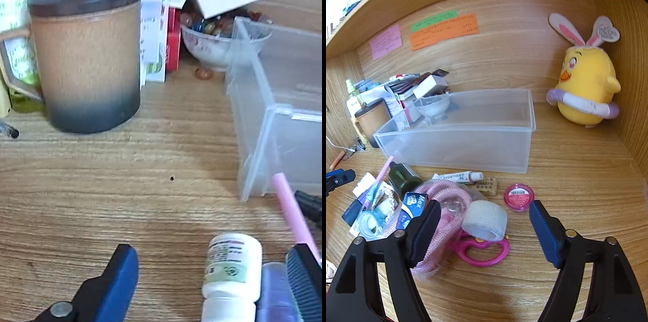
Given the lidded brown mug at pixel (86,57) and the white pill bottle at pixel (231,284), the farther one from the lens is the lidded brown mug.
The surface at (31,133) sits 25.4 cm from the camera.
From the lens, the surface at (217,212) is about 19.4 cm away.
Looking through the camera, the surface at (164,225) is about 18.6 cm away.
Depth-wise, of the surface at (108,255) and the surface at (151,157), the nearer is the surface at (108,255).
